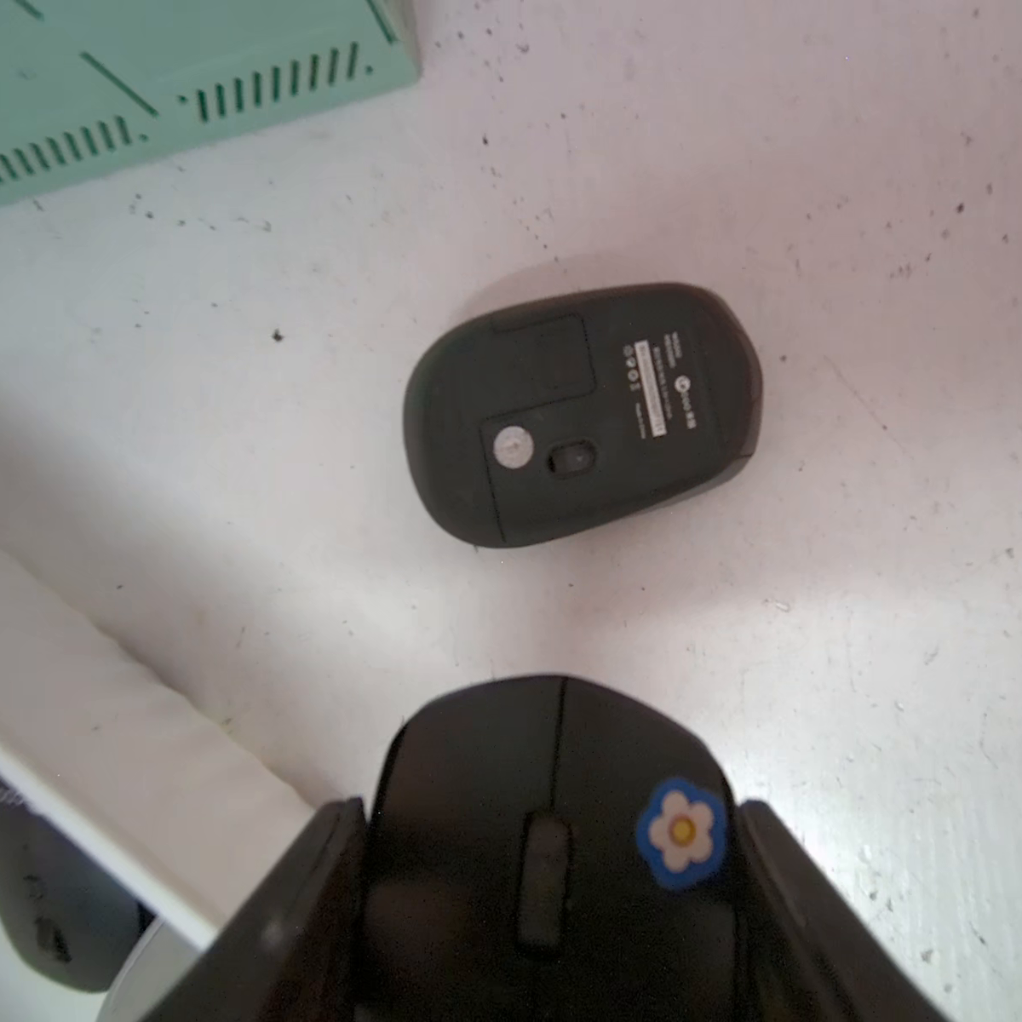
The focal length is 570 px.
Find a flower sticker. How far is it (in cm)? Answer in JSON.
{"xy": [680, 824], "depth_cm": 7.9}
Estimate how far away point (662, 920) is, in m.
0.075
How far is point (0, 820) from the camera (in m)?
0.174
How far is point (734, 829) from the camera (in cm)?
8.3
